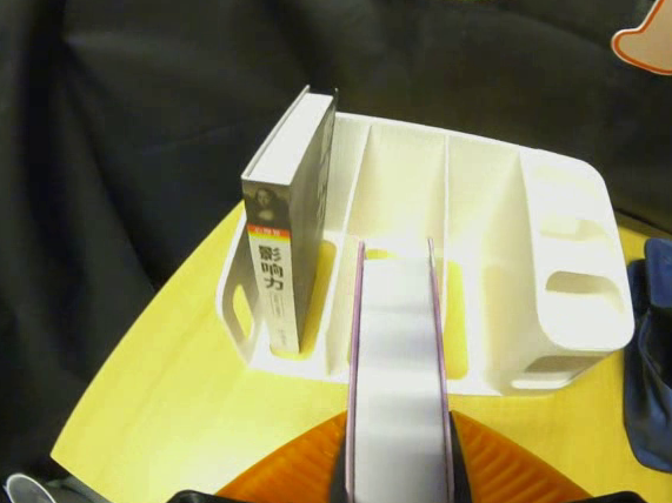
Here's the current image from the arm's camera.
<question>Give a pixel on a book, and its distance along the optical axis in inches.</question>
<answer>(x=399, y=436), 4.2 inches</answer>
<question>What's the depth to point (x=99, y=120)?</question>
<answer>Roughly 18.5 inches.</answer>
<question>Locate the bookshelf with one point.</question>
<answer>(x=477, y=237)</answer>
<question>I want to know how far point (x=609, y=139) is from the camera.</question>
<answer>16.0 inches, roughly.</answer>
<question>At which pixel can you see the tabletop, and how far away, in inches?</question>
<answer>(x=183, y=401), 11.8 inches</answer>
